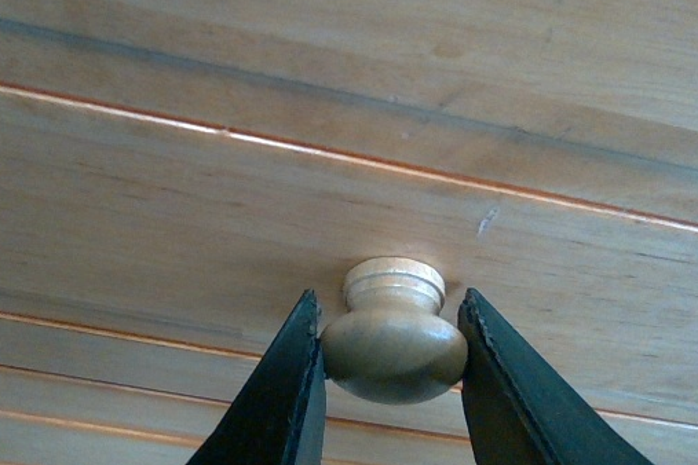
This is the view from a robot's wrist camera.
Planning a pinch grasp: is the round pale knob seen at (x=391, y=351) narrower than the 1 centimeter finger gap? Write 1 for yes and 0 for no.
0
